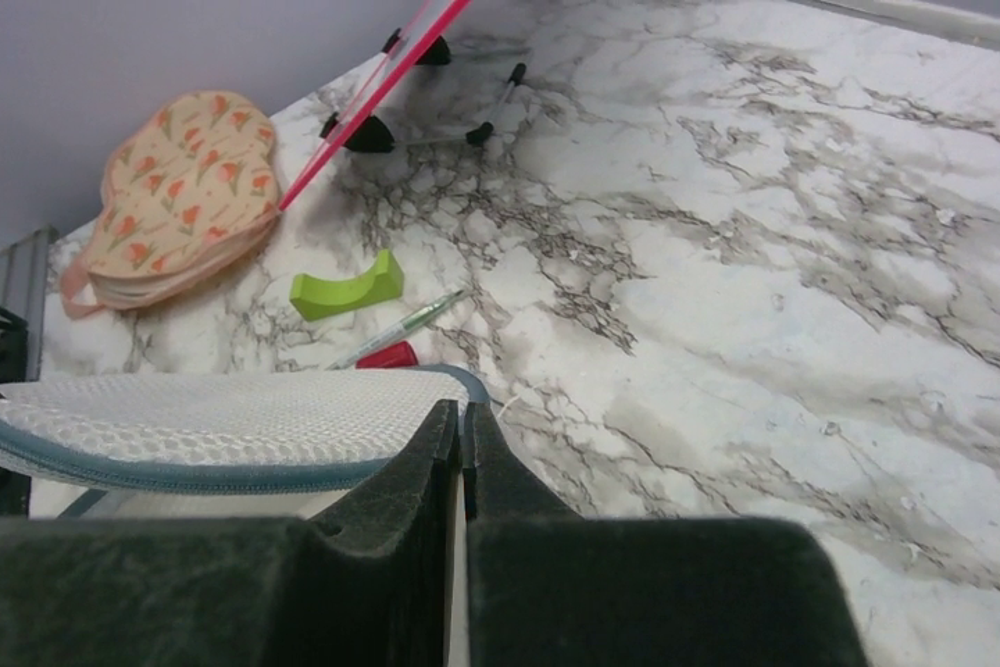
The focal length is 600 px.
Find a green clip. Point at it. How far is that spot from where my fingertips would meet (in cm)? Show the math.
Where the fingertips would meet: at (461, 412), depth ~ 14.9 cm
Green clip: at (322, 298), depth ~ 42.6 cm
Forward = object depth - fingertip depth = 42.6 - 14.9 = 27.7 cm
Right of the fingertips ~ -11.1 cm
Down from the fingertips ~ -4.6 cm
Total distance = sqrt(forward**2 + right**2 + down**2) = sqrt(27.7**2 + (-11.1)**2 + (-4.6)**2) = 30.2 cm
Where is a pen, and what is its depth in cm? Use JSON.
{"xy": [396, 332], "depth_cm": 38.8}
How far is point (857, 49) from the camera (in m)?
0.44
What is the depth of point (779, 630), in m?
0.03
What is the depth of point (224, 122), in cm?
64.3
